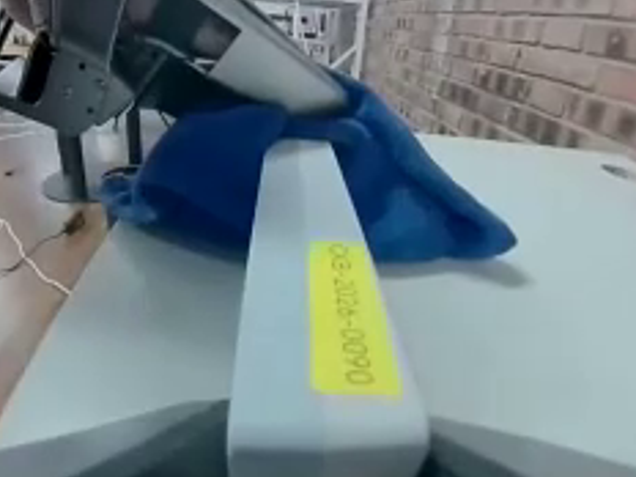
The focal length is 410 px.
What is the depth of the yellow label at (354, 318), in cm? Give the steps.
True size ≈ 1.8 cm
Edges: (312, 320), (386, 318)
Apparent size = √((386 - 312)² + (320 - 318)²) = 74 px
Distance from the camera = focal length · true size / apparent size = 410 · 1.8 / 74 = 10.0 cm
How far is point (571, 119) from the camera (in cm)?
65.1
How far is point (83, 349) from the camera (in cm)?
13.0
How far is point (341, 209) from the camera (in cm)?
13.3
